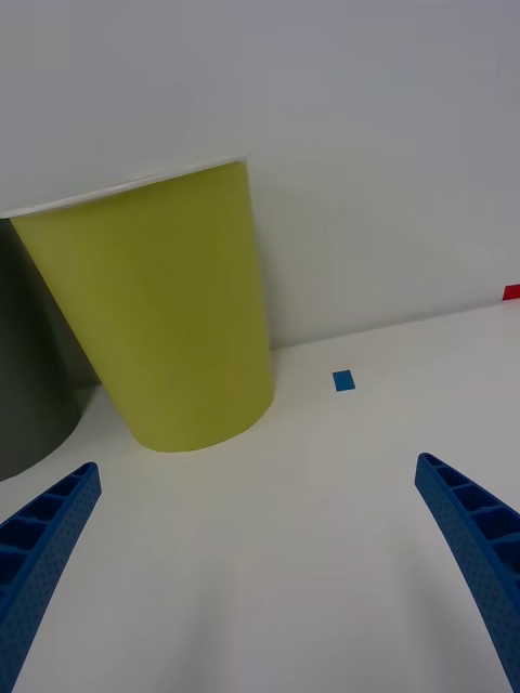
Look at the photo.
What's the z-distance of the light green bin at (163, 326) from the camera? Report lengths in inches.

12.6 in

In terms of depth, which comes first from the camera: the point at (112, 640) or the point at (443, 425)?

The point at (112, 640)

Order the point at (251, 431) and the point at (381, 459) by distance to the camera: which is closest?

The point at (381, 459)

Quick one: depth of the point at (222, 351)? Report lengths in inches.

13.8 in

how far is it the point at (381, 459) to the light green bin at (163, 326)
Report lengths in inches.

7.7 in

